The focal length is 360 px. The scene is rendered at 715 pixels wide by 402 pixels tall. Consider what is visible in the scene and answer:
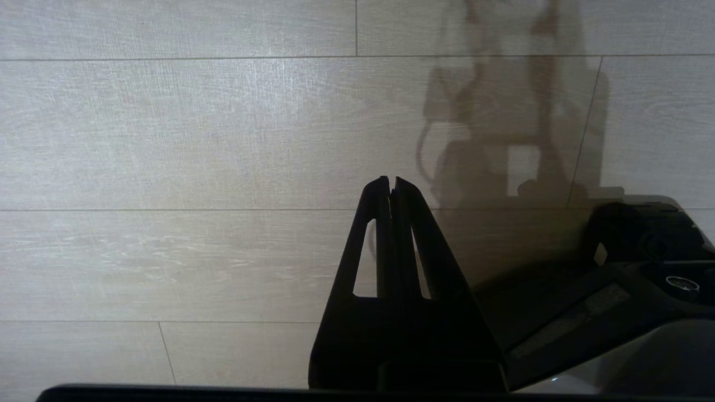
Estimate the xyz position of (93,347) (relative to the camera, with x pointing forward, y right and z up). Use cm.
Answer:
(60.2, -44.8, -24.1)

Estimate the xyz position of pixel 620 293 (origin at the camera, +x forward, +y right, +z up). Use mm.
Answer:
(304, 219, -76)

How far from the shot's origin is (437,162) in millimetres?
473

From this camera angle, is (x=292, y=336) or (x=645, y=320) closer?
(x=645, y=320)

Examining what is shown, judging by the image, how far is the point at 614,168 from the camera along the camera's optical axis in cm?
47.3

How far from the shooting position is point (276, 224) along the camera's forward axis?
509mm

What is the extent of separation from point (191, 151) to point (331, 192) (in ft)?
0.619

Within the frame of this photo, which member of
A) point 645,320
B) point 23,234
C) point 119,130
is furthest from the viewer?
point 23,234

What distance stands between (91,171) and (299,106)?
0.298 meters

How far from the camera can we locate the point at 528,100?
1.448 ft

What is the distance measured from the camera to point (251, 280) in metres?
0.546

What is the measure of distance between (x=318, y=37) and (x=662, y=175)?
47.5cm

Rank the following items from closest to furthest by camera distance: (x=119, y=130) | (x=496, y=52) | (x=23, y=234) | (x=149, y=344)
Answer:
(x=496, y=52) < (x=119, y=130) < (x=23, y=234) < (x=149, y=344)

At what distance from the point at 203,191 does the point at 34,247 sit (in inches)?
11.17

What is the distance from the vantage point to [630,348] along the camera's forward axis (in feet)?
0.903

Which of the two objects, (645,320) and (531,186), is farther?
(531,186)

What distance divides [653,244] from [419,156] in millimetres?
271

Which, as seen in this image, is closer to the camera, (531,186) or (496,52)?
(496,52)

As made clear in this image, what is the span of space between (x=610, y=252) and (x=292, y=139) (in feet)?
1.351

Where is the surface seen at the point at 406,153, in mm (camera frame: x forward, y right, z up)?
(468, 59, 65)

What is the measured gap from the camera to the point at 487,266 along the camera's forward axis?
53.3 centimetres

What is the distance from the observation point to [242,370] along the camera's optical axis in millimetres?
617

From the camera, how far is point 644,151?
46.3 cm
